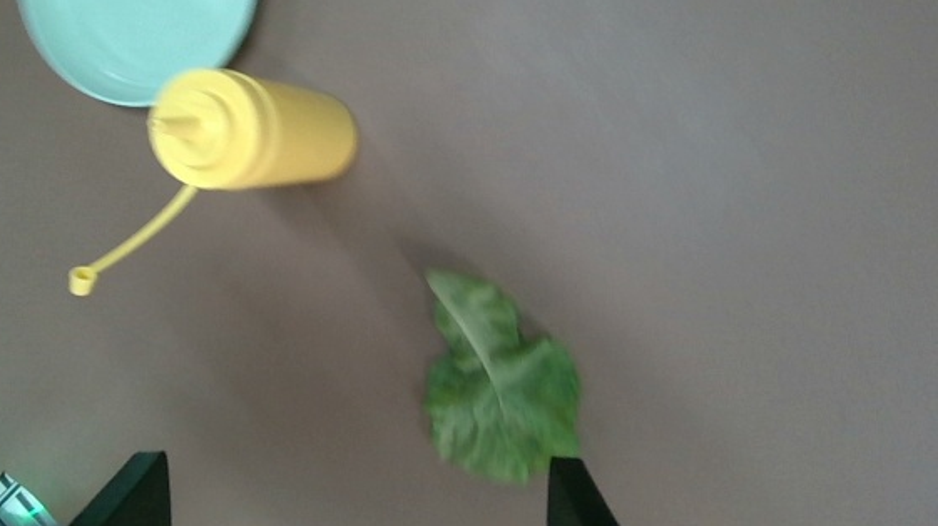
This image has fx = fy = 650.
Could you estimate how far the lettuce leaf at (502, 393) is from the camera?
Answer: Its depth is about 46.0 centimetres.
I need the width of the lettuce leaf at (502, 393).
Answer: Close to 11.0 centimetres.
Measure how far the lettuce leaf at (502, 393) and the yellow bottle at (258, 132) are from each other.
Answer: I get 25.7 centimetres.
